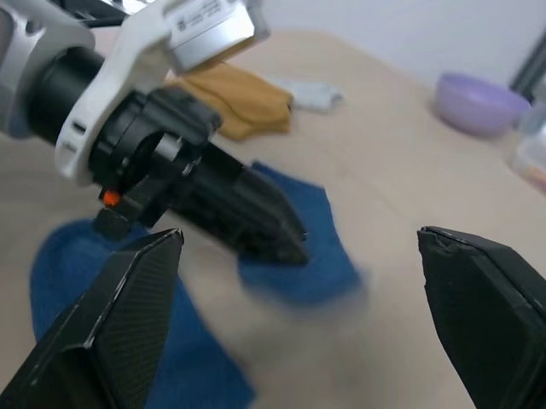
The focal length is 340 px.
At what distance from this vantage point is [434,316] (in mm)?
89

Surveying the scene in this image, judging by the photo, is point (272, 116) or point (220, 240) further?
point (272, 116)

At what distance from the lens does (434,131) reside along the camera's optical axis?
456 mm

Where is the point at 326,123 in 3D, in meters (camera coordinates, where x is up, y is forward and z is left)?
(0.099, 0.407, -0.070)

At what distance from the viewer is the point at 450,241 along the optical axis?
85 millimetres

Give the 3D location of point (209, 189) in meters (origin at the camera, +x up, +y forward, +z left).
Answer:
(0.007, 0.155, 0.027)

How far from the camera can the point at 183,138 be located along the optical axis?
0.141 metres

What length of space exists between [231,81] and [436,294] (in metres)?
0.373

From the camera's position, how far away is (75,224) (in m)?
0.196

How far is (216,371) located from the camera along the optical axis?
0.160m

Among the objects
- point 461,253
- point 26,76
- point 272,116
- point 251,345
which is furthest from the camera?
point 272,116

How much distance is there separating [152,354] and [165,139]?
90 millimetres

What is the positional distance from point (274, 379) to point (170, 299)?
0.102 meters

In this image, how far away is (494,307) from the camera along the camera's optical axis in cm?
6.5

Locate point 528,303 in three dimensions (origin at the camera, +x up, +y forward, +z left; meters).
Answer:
(-0.018, 0.060, -0.047)

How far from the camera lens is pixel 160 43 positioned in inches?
5.10

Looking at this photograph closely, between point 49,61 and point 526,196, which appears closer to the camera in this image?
point 49,61

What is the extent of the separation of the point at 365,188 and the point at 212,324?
200mm

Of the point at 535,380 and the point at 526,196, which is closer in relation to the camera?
the point at 535,380

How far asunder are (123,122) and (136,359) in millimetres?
100

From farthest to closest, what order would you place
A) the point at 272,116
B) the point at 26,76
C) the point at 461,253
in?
the point at 272,116 > the point at 26,76 > the point at 461,253

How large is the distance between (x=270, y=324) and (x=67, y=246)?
0.122 meters

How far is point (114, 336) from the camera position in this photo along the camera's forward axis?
0.201 ft
